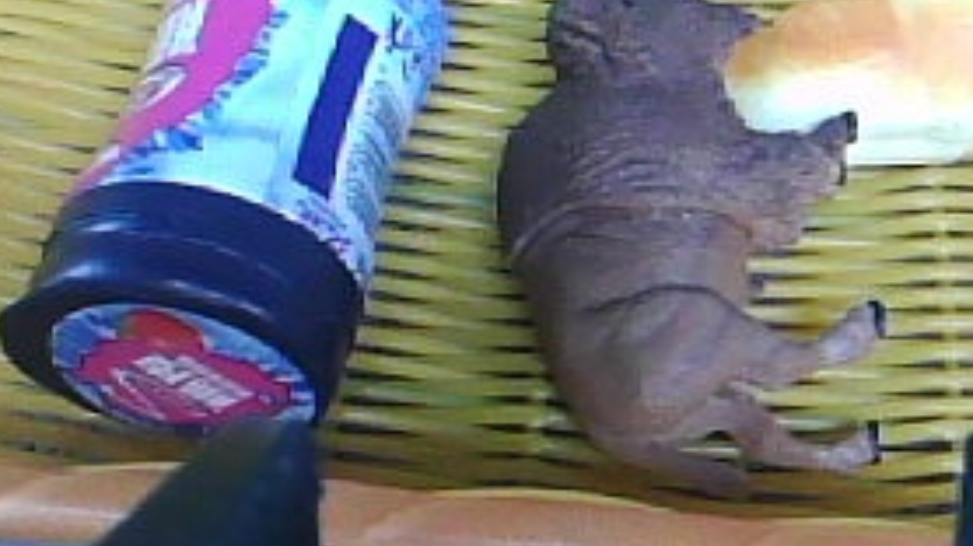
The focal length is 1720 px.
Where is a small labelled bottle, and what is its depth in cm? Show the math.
Pixel: (204, 274)
Edges: (127, 116), (374, 242)
Span in the image = √((374 − 127)² + (242 − 116)²) = 277 px
True span ≈ 4.2 cm
Depth = focal length × true span ÷ span in the image = 1720 × 4.2 ÷ 277 = 26.1 cm
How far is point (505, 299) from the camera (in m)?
0.298
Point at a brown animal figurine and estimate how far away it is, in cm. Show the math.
Pixel: (638, 197)
Edges: (507, 253), (808, 207)
Span in the image = √((808 − 507)² + (253 − 207)²) = 304 px
True span ≈ 5.1 cm
Depth = focal length × true span ÷ span in the image = 1720 × 5.1 ÷ 304 = 28.9 cm
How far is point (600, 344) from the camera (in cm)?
27.2
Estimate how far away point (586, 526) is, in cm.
20.8
